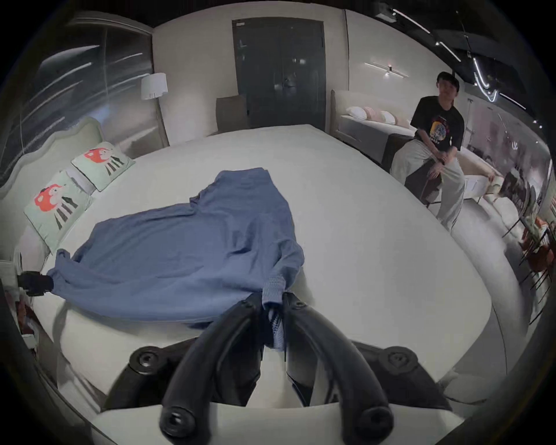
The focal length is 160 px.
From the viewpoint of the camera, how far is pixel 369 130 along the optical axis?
158.3cm

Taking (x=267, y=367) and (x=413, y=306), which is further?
(x=413, y=306)

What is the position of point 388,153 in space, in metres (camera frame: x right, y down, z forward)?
(1.124, -0.712, 1.330)

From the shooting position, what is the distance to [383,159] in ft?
4.70

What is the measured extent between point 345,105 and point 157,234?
3.00 meters

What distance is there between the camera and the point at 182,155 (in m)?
0.76

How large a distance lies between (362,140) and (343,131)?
0.56 metres

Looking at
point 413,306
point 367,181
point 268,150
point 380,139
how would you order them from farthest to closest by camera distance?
point 380,139 > point 268,150 > point 367,181 > point 413,306

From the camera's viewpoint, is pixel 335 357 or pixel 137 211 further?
pixel 137 211

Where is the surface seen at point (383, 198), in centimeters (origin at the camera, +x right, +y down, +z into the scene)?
(26.4, -6.1, 35.4)

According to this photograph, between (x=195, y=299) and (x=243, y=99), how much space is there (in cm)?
202.0

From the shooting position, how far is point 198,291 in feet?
0.52

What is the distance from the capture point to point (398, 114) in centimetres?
210.0

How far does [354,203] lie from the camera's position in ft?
1.12

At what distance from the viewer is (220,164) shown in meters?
0.56

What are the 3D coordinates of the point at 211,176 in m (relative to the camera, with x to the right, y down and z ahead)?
(-0.213, -0.152, 0.487)

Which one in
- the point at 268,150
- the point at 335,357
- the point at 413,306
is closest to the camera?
the point at 335,357

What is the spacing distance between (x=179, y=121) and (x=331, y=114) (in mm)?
2593

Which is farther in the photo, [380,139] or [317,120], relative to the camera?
[317,120]

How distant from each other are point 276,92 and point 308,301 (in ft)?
9.56

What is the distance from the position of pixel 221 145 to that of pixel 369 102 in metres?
2.81

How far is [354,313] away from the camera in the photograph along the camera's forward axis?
175 millimetres

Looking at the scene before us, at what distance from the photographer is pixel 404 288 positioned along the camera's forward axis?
0.19 meters
